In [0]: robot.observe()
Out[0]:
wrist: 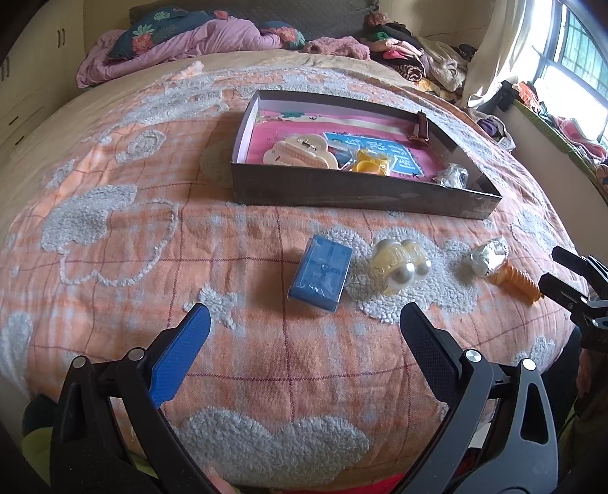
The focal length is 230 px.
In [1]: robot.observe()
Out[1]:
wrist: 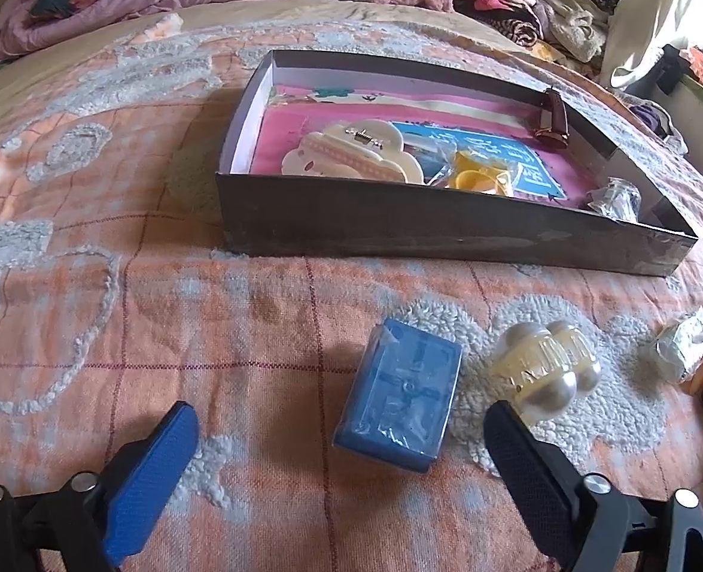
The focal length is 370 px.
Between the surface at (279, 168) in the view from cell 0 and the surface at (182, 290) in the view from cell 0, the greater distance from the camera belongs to the surface at (279, 168) in the view from cell 0.
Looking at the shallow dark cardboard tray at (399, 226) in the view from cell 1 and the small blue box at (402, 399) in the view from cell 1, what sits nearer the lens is the small blue box.
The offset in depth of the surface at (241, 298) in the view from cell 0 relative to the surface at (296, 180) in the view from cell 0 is -2.9 centimetres.
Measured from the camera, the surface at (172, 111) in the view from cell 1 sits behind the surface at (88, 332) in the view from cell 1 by 13.3 centimetres.
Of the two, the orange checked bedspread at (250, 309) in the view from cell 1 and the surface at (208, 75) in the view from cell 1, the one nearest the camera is the orange checked bedspread at (250, 309) in the view from cell 1.
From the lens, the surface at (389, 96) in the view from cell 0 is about 54.3 centimetres away.
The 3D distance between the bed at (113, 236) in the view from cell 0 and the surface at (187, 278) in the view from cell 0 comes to 8.8 centimetres.
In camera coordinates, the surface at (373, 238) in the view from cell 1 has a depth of 15.6 centimetres.
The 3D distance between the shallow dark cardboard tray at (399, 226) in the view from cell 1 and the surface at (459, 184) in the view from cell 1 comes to 6.3 centimetres.
